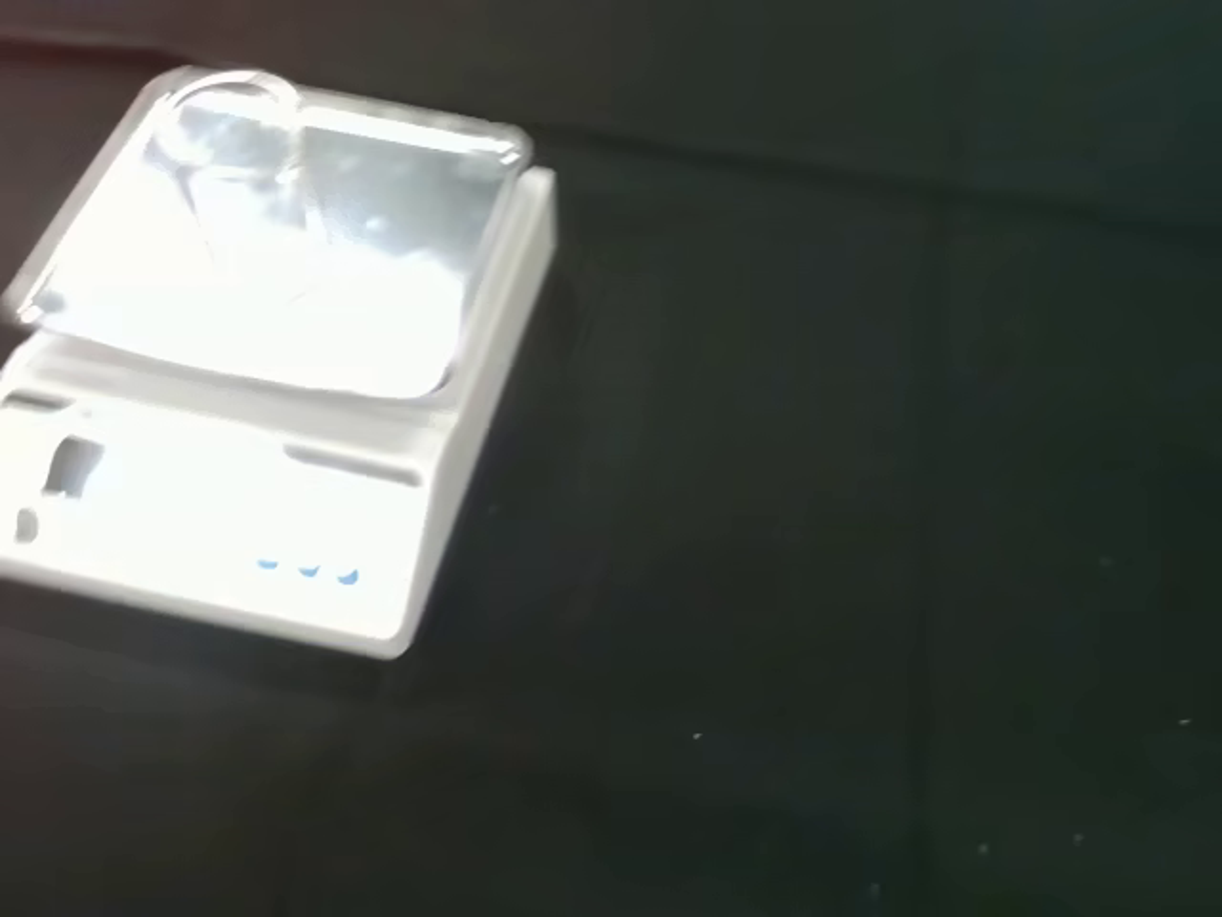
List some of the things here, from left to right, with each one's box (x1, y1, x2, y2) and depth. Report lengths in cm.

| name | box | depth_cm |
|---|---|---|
| white digital scale | [0, 69, 556, 657] | 46.3 |
| clear ring | [153, 71, 300, 178] | 52.1 |

